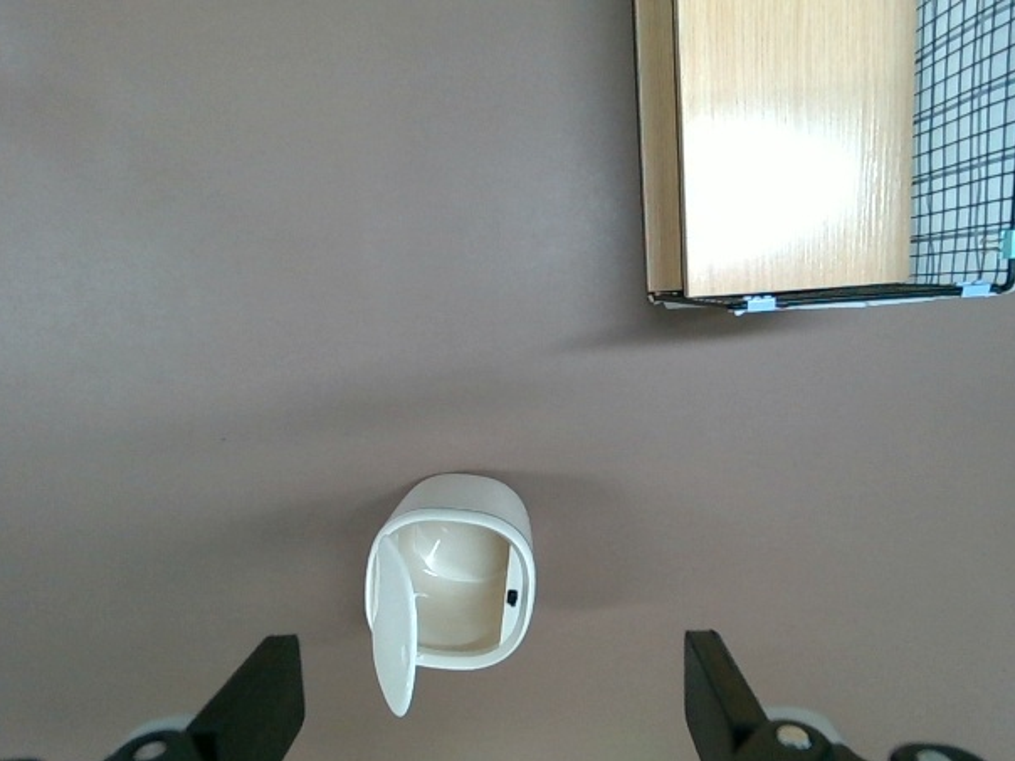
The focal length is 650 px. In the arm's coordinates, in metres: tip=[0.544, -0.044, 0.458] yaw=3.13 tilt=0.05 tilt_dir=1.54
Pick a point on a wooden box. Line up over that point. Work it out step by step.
Wooden box: at (785, 152)
Where the gripper would land: (532, 373)
Gap right in the image ≈ 0.180 m
Gap up in the image ≈ 0.170 m
Image right, in the arm's axes = (cos(yaw), sin(yaw)) = (cos(3.13), sin(3.13)) = (-1.000, 0.012)
Image up, in the arm's axes = (-sin(yaw), cos(yaw)) = (-0.012, -1.000)
Move = gap right · image right + gap up · image up = 0.180 · (-1.000, 0.012) + 0.170 · (-0.012, -1.000) = (-0.182, -0.168) m
Target = tip + move = (0.544, -0.044) + (-0.182, -0.168) = (0.362, -0.212) m
Distance to move = √((-0.182)² + (-0.168)²) = 0.248 m
Lined up to begin with (within 0.02 m)? 0.248 ≥ 0.02, so no
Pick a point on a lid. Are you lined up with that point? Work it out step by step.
Lid: at (392, 630)
Where the gripper would land: (532, 373)
Gap right in the image ≈ -0.109 m
Gap up in the image ≈ -0.178 m
Image right, in the arm's axes = (cos(yaw), sin(yaw)) = (cos(3.13), sin(3.13)) = (-1.000, 0.012)
Image up, in the arm's axes = (-sin(yaw), cos(yaw)) = (-0.012, -1.000)
Move = gap right · image right + gap up · image up = -0.109 · (-1.000, 0.012) + (-0.178) · (-0.012, -1.000) = (0.111, 0.177) m
Target = tip + move = (0.544, -0.044) + (0.111, 0.177) = (0.655, 0.133) m
Distance to move = √(0.111² + 0.177²) = 0.209 m
Lined up (within 0.02 m)? 0.209 ≥ 0.02, so no
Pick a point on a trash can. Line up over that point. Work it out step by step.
Trash can: at (456, 597)
Where the gripper would land: (532, 373)
Gap right in the image ≈ -0.072 m
Gap up in the image ≈ -0.193 m
Image right, in the arm's axes = (cos(yaw), sin(yaw)) = (cos(3.13), sin(3.13)) = (-1.000, 0.012)
Image up, in the arm's axes = (-sin(yaw), cos(yaw)) = (-0.012, -1.000)
Move = gap right · image right + gap up · image up = -0.072 · (-1.000, 0.012) + (-0.193) · (-0.012, -1.000) = (0.074, 0.192) m
Target = tip + move = (0.544, -0.044) + (0.074, 0.192) = (0.618, 0.148) m
Distance to move = √(0.074² + 0.192²) = 0.206 m
Lined up to begin with (within 0.02 m)? 0.206 ≥ 0.02, so no
